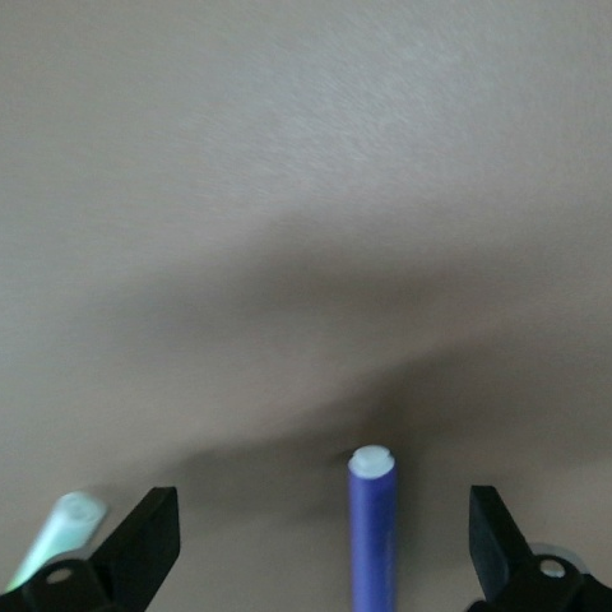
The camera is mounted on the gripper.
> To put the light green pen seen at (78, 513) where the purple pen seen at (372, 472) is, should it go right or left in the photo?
Right
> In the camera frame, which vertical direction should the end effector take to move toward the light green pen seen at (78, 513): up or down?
Down
